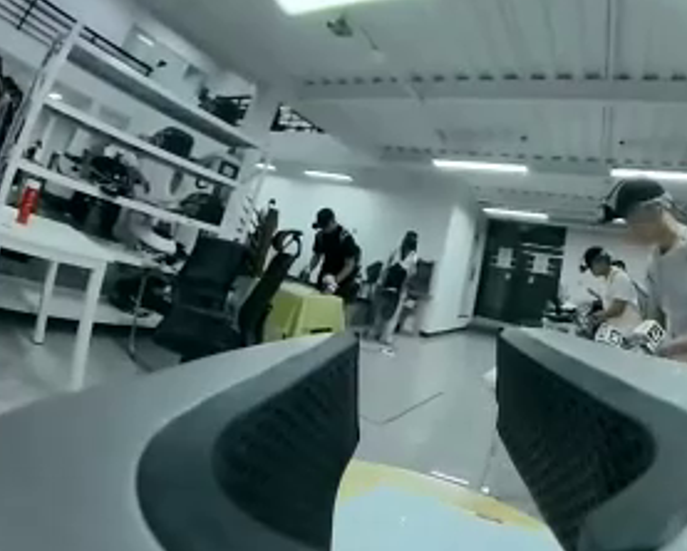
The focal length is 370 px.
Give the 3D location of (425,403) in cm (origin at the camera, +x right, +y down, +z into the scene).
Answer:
(69.0, 117.5, 347.0)

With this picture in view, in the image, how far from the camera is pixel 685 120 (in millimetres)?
2436

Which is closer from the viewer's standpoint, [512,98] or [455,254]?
[512,98]

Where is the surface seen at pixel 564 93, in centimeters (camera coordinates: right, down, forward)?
(189.0, -149.6, 257.7)

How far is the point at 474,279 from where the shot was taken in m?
5.555

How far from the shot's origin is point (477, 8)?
207.4 cm

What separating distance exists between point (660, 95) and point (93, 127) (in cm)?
449.1

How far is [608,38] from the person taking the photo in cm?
186.3

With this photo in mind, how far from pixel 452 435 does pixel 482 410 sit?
70.7 centimetres

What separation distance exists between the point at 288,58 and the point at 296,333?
2.900 meters

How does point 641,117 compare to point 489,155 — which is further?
point 489,155

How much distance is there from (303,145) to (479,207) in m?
3.078

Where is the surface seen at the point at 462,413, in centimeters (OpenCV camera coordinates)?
(98.3, 125.6, 331.9)

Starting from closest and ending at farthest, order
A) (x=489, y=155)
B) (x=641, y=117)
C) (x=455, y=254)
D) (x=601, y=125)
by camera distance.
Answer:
(x=641, y=117) → (x=601, y=125) → (x=489, y=155) → (x=455, y=254)

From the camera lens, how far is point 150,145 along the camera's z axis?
8.934 feet

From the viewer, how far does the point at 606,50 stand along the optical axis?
199.7 cm

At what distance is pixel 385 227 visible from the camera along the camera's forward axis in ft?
18.295

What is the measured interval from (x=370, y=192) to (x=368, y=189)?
0.064 m

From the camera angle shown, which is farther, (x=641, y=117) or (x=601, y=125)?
(x=601, y=125)

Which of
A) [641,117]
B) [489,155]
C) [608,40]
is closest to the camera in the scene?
[608,40]

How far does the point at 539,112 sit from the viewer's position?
3.286 metres

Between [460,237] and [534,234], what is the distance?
113.5cm

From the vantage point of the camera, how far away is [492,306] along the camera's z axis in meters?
5.518
